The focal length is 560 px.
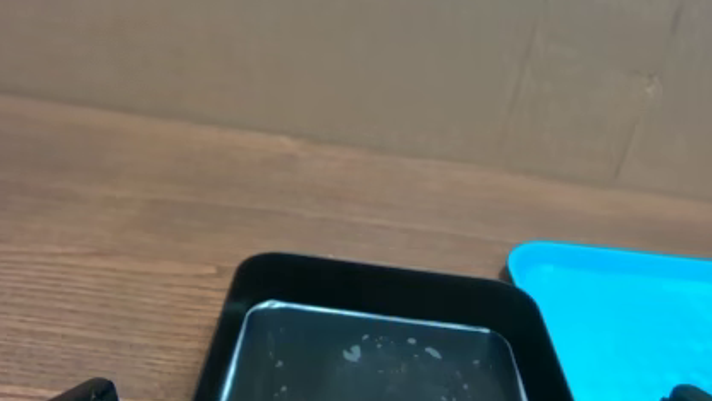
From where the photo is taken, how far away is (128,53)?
0.579m

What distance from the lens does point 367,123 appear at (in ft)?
1.986

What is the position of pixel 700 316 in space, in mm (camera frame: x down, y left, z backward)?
(92, -274, -418)

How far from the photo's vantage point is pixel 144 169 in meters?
0.504

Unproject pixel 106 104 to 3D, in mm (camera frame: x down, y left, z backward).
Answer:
(-101, 262, -605)

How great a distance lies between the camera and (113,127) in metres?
0.570

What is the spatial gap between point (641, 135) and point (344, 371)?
0.465m

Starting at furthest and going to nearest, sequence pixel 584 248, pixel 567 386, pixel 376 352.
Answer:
pixel 584 248, pixel 376 352, pixel 567 386

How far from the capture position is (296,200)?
0.495 metres

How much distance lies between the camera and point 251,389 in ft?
0.994

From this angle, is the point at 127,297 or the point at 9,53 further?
the point at 9,53

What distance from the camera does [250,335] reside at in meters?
0.338

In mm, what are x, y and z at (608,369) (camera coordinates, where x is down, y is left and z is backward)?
(112, -168, -353)

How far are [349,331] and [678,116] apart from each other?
0.471 metres

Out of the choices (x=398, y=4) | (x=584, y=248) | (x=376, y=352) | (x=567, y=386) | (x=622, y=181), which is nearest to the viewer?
(x=567, y=386)

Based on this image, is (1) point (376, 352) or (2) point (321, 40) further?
(2) point (321, 40)

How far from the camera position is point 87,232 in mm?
412

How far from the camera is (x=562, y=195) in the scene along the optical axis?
57.9 centimetres

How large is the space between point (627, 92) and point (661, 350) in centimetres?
31.4

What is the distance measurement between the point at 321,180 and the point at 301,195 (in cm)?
3.9

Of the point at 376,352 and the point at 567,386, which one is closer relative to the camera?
the point at 567,386

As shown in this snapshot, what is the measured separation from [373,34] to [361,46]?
1.7 centimetres

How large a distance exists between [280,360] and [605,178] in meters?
0.469
